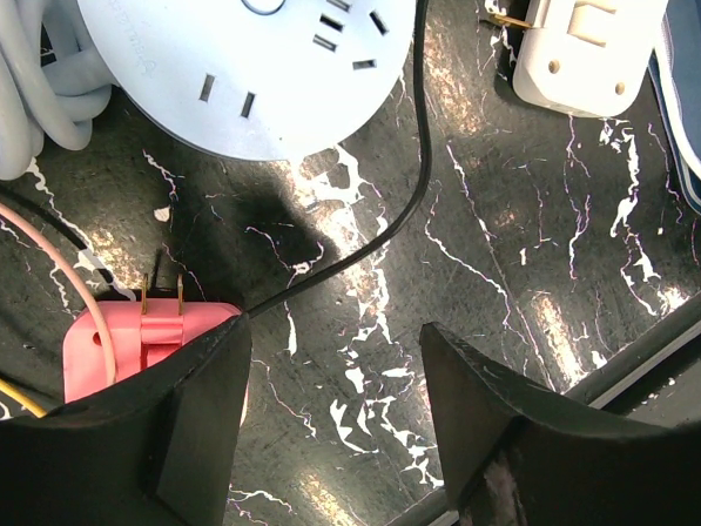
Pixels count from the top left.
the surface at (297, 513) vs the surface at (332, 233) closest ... The surface at (332, 233).
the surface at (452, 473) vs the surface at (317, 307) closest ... The surface at (452, 473).
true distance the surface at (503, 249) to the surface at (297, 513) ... 16.4 centimeters.
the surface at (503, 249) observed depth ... 21.9 centimeters.
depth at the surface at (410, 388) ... 22.3 centimeters.
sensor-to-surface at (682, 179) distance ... 24.0 centimeters.
